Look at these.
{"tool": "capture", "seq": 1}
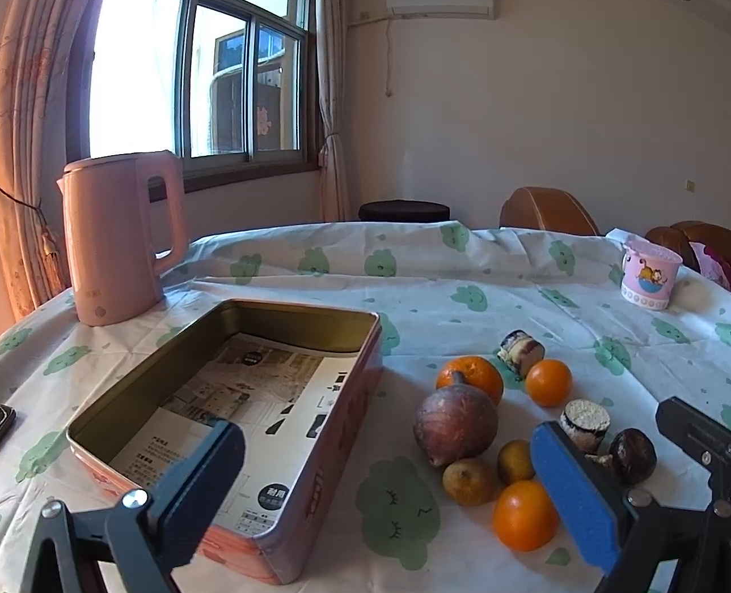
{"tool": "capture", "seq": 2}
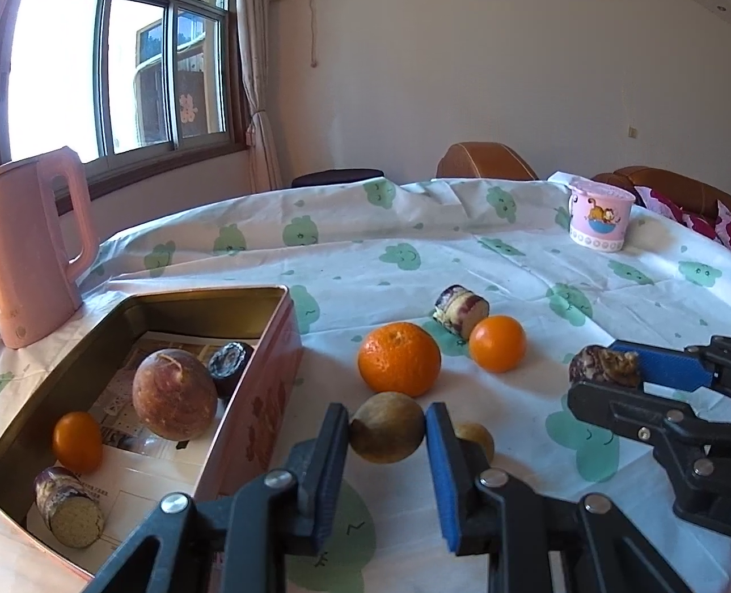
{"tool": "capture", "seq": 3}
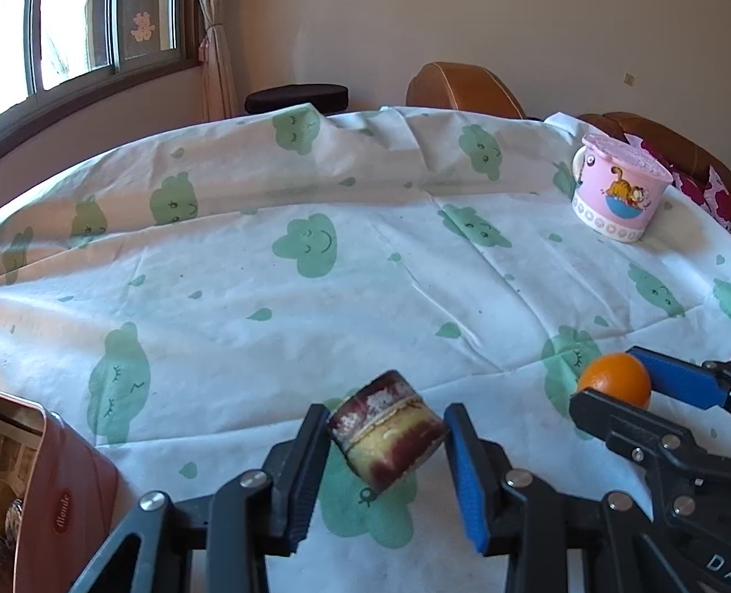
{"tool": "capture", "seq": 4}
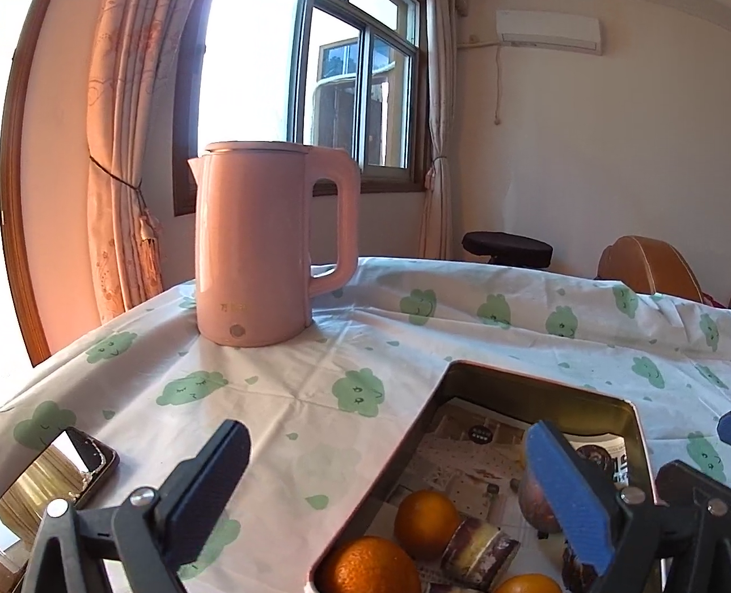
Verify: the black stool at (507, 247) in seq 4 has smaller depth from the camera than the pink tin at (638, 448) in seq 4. No.
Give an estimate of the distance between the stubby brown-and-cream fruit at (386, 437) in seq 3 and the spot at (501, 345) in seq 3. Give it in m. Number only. 0.101
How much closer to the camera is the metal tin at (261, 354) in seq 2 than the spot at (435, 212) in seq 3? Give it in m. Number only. 0.104
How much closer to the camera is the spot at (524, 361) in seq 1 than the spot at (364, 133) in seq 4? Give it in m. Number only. 1.512
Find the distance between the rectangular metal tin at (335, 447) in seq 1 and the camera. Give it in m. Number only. 0.167
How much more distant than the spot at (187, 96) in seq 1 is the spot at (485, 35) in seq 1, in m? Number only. 0.708
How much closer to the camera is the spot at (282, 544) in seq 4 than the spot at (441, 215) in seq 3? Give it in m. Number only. 0.120
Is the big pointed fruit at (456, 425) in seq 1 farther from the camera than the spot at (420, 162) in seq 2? No.
